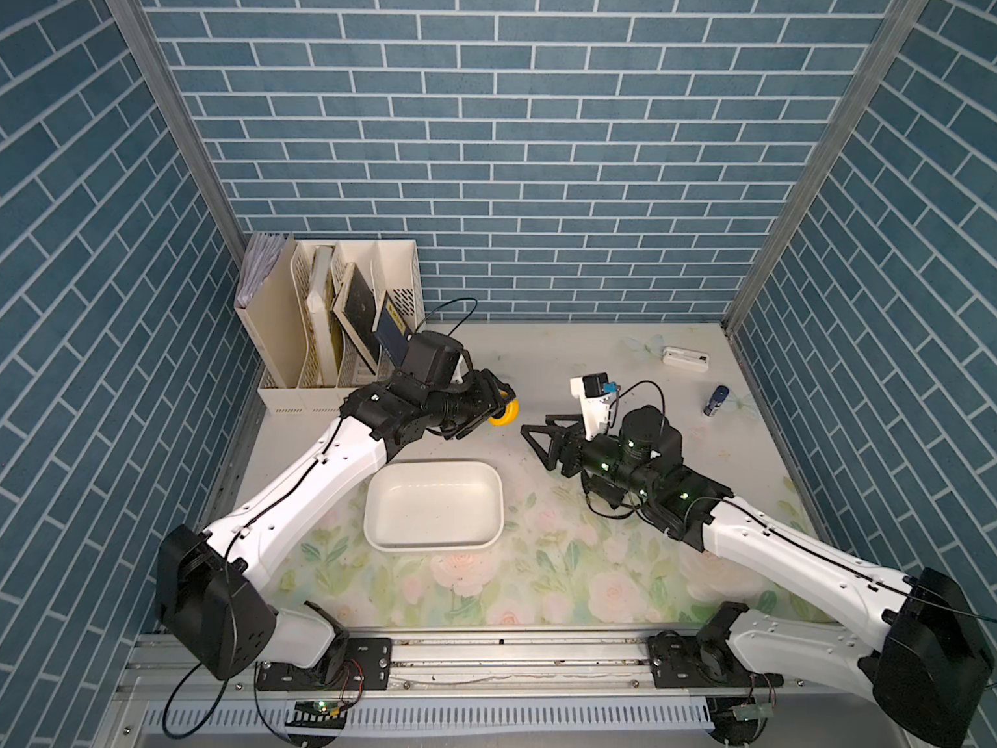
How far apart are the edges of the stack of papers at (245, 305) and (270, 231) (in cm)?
20.2
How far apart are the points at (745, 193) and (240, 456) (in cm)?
120.6
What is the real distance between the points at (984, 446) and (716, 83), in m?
0.684
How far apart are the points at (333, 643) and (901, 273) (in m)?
1.022
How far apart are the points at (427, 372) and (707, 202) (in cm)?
77.6
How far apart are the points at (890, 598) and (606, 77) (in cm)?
82.4
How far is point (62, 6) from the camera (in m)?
0.638
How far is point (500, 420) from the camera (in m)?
0.756
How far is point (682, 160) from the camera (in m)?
0.940
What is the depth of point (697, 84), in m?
0.835
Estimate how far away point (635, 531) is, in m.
0.896
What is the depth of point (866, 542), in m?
0.841
